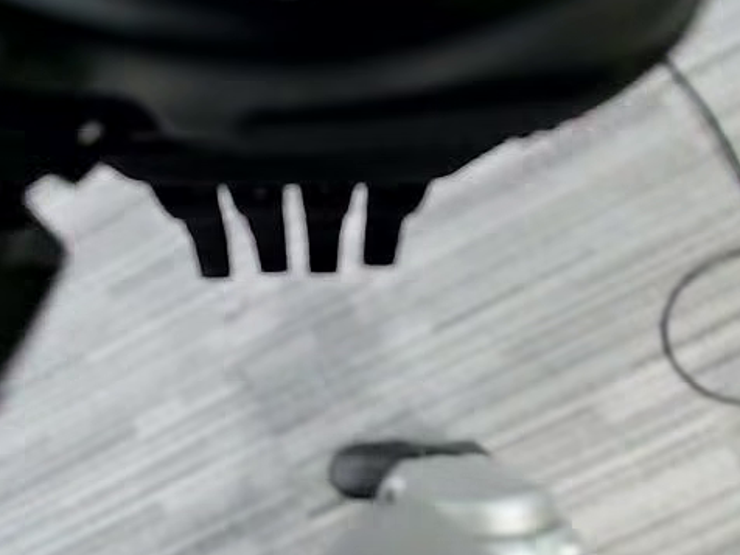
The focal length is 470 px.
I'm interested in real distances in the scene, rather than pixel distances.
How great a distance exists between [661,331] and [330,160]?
652 millimetres

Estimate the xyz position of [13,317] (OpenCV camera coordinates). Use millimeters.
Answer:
(-82, 9, 100)

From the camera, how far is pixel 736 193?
61.2 centimetres

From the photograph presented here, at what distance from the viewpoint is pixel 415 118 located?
65 mm

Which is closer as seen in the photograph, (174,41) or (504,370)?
(174,41)

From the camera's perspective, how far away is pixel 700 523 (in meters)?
0.571

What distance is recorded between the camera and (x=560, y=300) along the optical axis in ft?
1.992

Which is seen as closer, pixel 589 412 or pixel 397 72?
pixel 397 72

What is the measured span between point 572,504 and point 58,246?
632 millimetres

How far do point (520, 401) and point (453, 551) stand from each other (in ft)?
1.142

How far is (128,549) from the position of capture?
632 millimetres

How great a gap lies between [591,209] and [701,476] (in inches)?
13.00

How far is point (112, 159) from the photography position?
67 mm

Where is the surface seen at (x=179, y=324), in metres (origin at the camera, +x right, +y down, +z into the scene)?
(-0.281, 0.069, 0.666)

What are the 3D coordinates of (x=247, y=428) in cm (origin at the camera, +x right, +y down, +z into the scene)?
(-16.7, 20.5, 62.7)

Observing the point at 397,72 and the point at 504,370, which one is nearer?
the point at 397,72

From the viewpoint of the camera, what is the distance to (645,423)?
1.930ft

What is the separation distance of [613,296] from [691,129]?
0.233 m

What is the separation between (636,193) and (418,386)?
0.361 meters

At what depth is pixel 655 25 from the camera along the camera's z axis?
2.32 inches

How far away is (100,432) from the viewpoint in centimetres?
66.4
